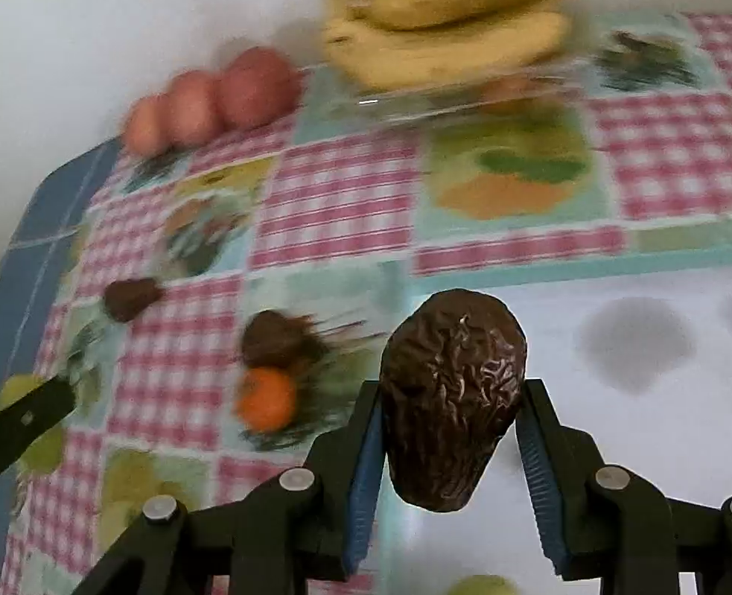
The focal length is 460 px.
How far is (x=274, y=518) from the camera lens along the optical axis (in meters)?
0.070

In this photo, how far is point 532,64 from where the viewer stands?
251 mm

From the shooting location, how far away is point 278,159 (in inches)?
14.54

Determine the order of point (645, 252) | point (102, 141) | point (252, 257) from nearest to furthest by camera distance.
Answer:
point (645, 252) < point (252, 257) < point (102, 141)

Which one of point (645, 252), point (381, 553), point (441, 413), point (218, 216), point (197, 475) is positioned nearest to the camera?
point (441, 413)

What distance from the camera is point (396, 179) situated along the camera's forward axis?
0.301m

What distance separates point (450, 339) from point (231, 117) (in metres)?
0.372

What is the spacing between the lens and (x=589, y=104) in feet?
0.915

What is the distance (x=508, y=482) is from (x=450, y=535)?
0.123 feet

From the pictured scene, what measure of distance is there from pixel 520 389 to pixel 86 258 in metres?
0.476

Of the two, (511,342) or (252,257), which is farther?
(252,257)

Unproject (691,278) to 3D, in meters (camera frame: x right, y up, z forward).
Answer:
(0.166, 0.009, 0.192)

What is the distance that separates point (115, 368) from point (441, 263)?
275mm

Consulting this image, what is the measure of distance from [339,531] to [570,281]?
0.189 meters

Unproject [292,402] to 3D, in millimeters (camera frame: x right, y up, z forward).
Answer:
(-41, -57, 244)

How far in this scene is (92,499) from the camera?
28.6cm

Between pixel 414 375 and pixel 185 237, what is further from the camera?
pixel 185 237

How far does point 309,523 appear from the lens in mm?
73

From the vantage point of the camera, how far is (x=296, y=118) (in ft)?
1.304

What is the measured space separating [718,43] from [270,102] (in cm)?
40.6

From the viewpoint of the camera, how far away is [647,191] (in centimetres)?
22.3

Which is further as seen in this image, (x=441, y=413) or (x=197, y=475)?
(x=197, y=475)

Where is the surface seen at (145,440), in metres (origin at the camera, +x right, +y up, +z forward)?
(-0.161, -0.101, 0.290)
